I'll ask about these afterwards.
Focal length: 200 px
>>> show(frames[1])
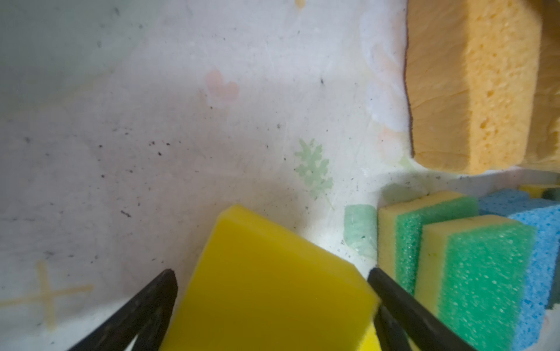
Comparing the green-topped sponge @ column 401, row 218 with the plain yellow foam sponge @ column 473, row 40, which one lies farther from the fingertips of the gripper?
the plain yellow foam sponge

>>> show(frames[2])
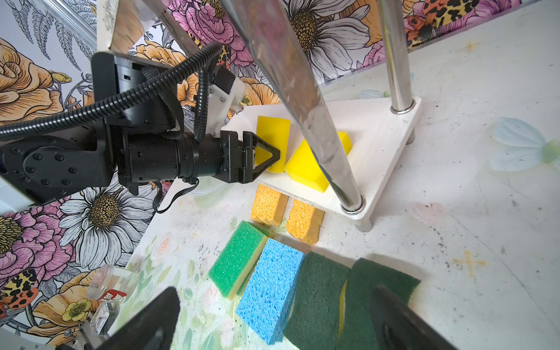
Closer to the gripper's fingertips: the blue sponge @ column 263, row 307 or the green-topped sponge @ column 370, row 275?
the green-topped sponge

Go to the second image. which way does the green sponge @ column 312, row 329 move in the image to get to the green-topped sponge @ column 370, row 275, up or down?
up

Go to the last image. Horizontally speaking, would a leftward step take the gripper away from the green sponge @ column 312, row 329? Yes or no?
yes

